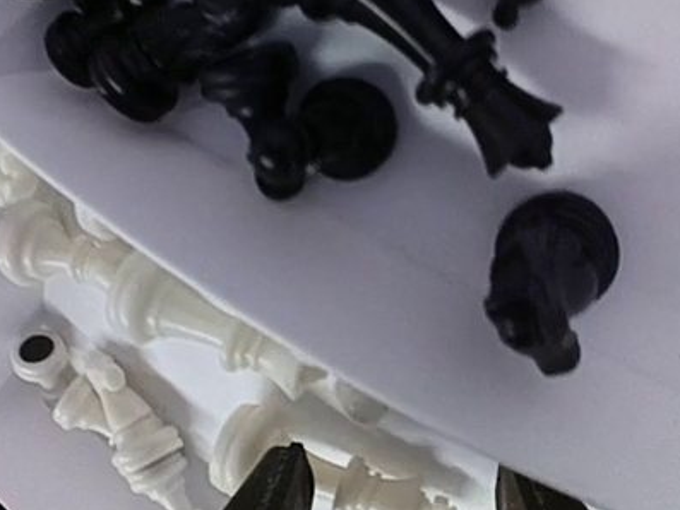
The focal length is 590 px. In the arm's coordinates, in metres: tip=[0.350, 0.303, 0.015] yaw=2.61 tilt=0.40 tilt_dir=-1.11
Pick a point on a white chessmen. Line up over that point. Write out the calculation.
White chessmen: pixel (396, 504)
Going straight down, the gripper lands at: (408, 457)
Offset right in the image ≈ 0.000 m
Offset up in the image ≈ -0.007 m
Image right, in the arm's axes = (cos(yaw), sin(yaw)) = (cos(2.61), sin(2.61)) = (-0.862, 0.507)
Image up, in the arm's axes = (-sin(yaw), cos(yaw)) = (-0.507, -0.862)
Move = offset right × image right + offset up × image up = 0.000 × (-0.862, 0.507) + (-0.007) × (-0.507, -0.862) = (0.004, 0.006) m
Goal = tip + move = (0.350, 0.303) + (0.004, 0.006) = (0.354, 0.309) m
Distance to move = √(0.004² + 0.006²) = 0.007 m
Lined up to begin with (within 0.02 m)? 0.007 < 0.02, so yes
